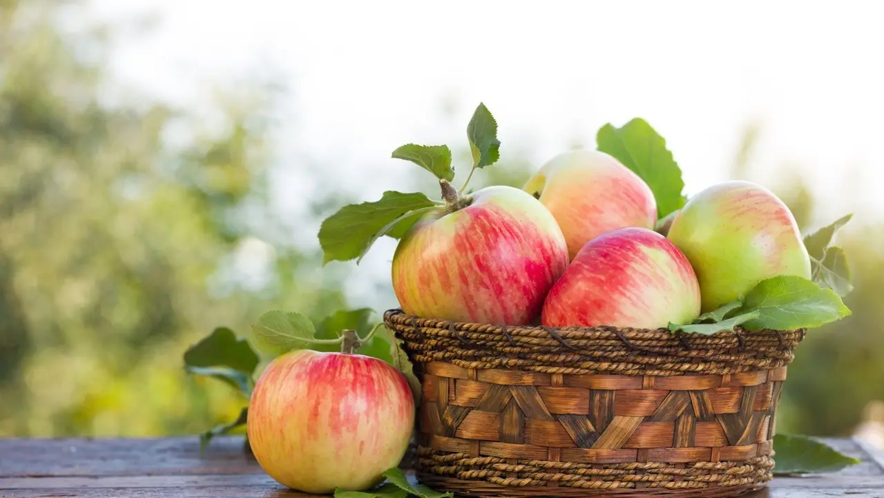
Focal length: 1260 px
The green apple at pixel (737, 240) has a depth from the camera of 58.5 cm.
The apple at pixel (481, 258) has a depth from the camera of 58.1 cm.
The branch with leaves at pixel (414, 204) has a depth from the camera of 61.7 cm.
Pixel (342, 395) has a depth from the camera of 57.6 cm.
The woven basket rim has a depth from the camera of 54.8 cm.
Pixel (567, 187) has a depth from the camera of 64.9 cm.
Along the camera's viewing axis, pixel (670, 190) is 71.0 cm out.
